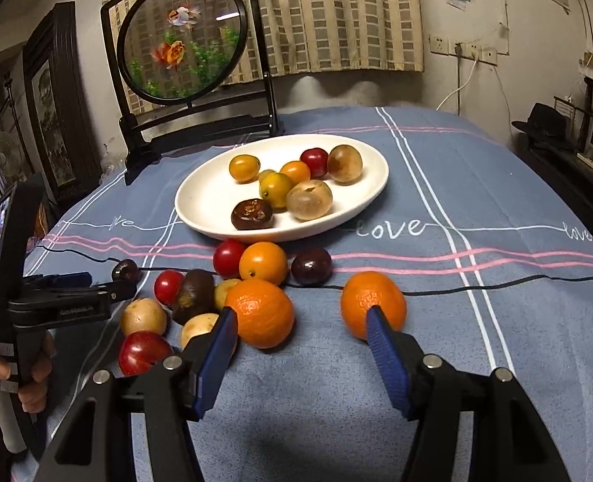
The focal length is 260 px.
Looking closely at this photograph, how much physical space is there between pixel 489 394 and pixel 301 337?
0.126 m

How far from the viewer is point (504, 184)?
0.795 ft

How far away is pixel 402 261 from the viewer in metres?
0.195

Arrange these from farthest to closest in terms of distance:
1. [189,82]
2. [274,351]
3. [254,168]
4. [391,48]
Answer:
[391,48]
[189,82]
[254,168]
[274,351]

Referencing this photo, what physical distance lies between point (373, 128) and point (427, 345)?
395mm

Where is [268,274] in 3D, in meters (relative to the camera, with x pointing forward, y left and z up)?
(0.181, 0.020, -0.024)

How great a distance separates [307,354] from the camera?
15.4 cm

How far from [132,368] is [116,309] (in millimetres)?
110

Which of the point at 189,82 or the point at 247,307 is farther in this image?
the point at 189,82

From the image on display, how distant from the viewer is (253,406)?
0.128m

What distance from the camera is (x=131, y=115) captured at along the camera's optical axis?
0.460 m

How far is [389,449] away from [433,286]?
0.120 m

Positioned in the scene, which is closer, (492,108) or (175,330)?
(175,330)

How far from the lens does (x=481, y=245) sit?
7.04 inches

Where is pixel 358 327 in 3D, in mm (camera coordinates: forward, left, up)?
(138, -35, -49)

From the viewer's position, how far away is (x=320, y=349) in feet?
0.504

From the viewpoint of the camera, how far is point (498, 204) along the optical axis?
218mm
